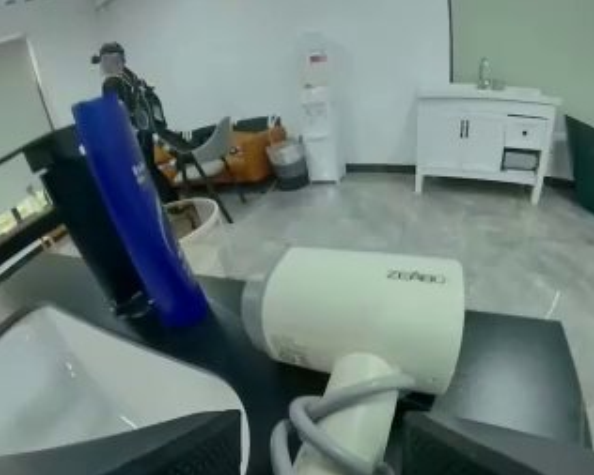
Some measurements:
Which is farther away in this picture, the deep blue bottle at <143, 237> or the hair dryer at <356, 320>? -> Between the deep blue bottle at <143, 237> and the hair dryer at <356, 320>, the greater distance from the camera belongs to the deep blue bottle.
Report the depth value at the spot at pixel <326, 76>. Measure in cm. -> The distance from the camera to the spot at pixel <326, 76> is 217.2 cm.
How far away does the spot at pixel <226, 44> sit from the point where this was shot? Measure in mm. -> The spot at pixel <226, 44> appears at a camera distance of 2530 mm.
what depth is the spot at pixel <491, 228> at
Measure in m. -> The depth of the spot at pixel <491, 228> is 1.507 m.
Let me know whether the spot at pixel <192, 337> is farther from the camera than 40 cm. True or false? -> false
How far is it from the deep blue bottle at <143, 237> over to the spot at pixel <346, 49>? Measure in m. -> The actual distance between the deep blue bottle at <143, 237> and the spot at pixel <346, 49> is close to 2.599 m.
